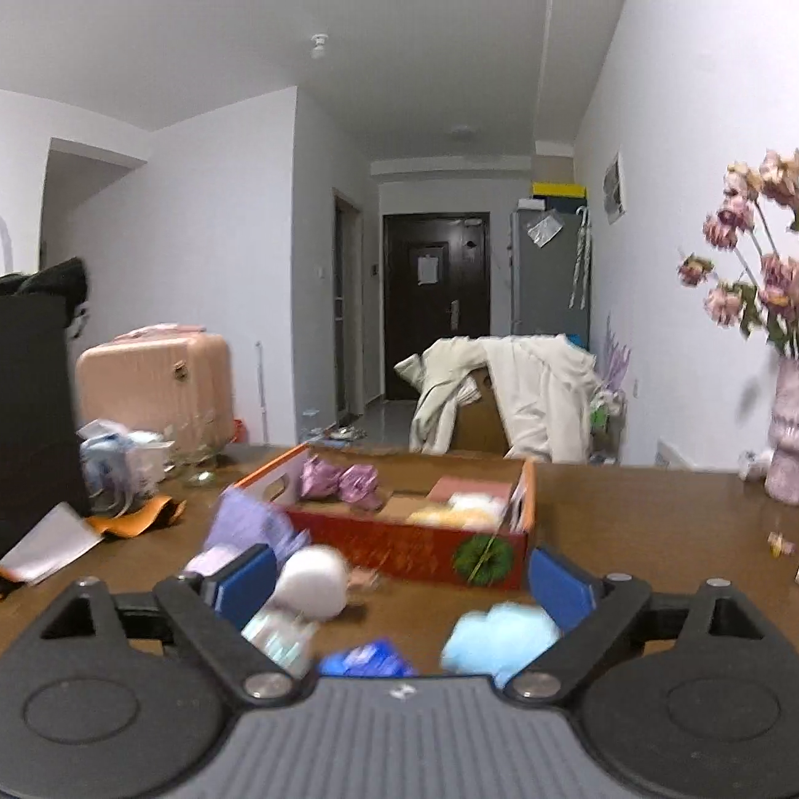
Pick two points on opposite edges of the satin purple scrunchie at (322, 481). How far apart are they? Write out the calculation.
Physical size ~ 10.6 cm
Edges: (301, 476), (376, 489)
Size in pixels = sqrt((376 - 301)**2 + (489 - 476)**2) = 76 px
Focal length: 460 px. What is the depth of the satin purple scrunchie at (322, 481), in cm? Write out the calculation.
Depth = focal length * physical size / size in pixels = 460 * 10.6 / 76 = 64.2 cm
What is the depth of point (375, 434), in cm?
388.3
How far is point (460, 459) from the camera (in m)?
0.625
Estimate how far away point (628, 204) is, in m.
1.785
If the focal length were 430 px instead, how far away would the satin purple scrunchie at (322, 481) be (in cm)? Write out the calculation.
Depth = focal length * physical size / size in pixels = 430 * 10.6 / 76 = 60.0 cm
